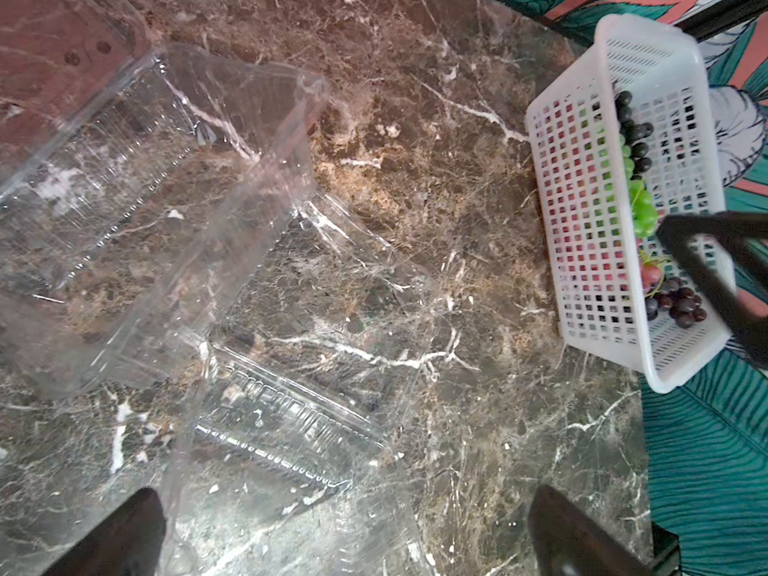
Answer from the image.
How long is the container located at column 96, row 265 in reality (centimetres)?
27.7

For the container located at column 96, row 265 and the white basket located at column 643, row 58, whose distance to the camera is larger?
white basket

